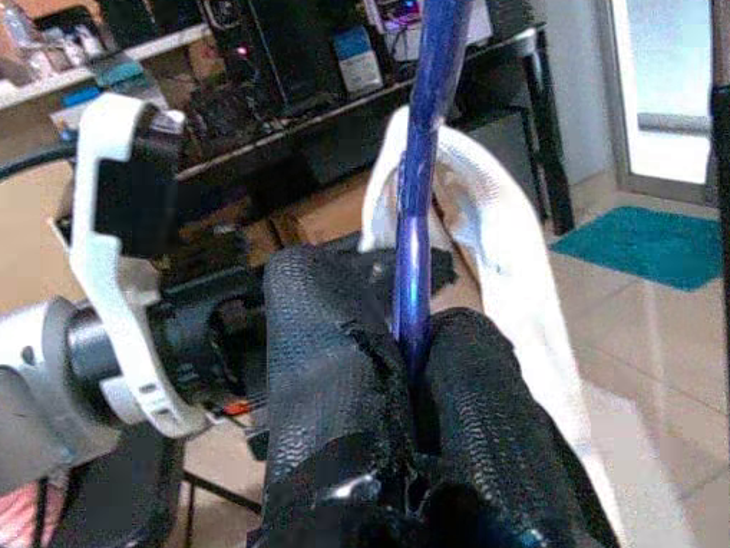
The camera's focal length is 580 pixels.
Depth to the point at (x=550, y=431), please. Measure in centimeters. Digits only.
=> 6.4
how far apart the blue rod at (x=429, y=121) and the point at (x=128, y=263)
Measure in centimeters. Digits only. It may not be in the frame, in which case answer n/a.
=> 13.9
